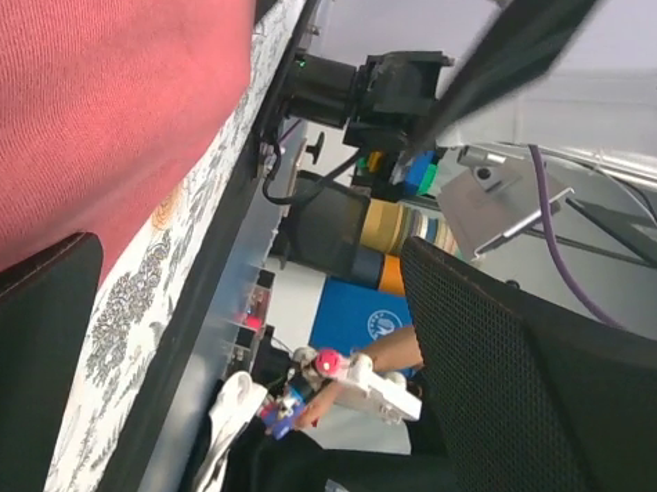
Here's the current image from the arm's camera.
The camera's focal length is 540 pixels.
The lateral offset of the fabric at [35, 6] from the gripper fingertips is 0.033 m left.
